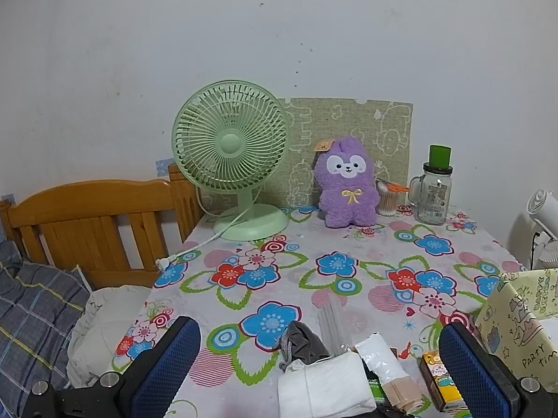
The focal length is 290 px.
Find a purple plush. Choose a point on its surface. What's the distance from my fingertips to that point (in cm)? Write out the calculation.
Where the fingertips would meet: at (317, 312), depth ≈ 13.1 cm
Purple plush: at (344, 174), depth ≈ 63.0 cm
Ahead = object depth - fingertip depth = 63.0 - 13.1 = 49.9 cm
Right of the fingertips ≈ 6.0 cm
Down from the fingertips ≈ -17.3 cm
Total distance = sqrt(ahead^2 + right^2 + down^2) = sqrt(49.9^2 + 6.0^2 + (-17.3)^2) = 53.2 cm
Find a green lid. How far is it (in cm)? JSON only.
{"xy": [438, 153], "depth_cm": 59.6}
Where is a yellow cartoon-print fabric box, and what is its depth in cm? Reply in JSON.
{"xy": [501, 316], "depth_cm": 28.1}
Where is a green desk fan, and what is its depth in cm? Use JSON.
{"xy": [230, 134], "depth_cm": 45.0}
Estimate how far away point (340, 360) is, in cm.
27.1
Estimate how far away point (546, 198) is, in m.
0.639
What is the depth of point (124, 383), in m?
0.062
